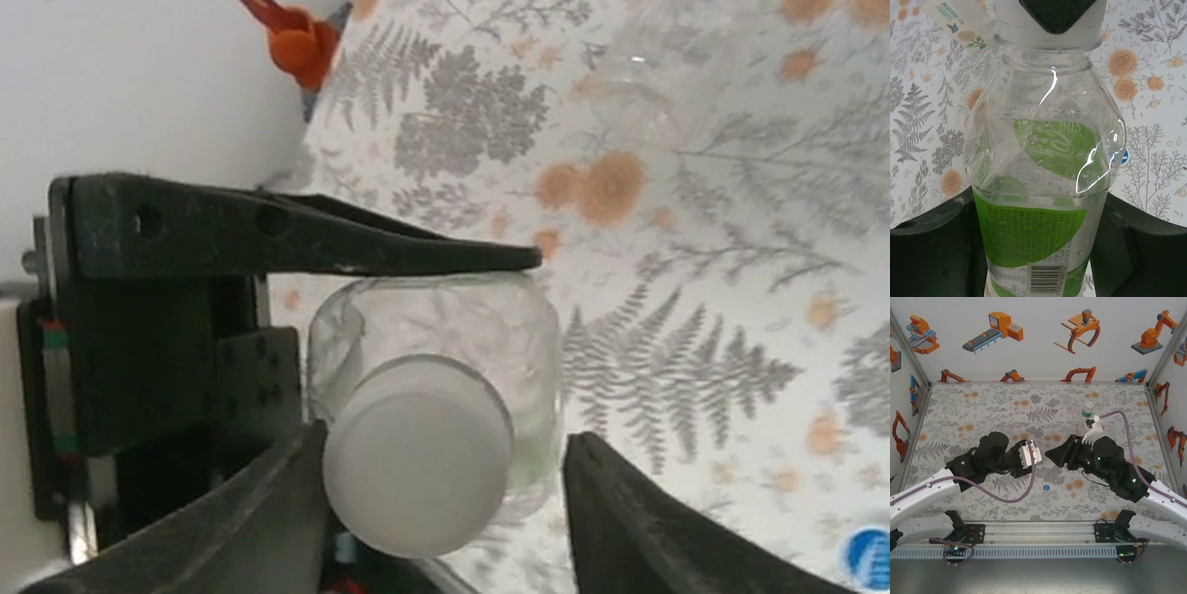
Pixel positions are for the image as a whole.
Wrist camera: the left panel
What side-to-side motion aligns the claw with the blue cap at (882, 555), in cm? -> Right 17.5 centimetres.
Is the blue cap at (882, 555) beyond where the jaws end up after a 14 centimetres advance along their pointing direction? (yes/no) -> No.
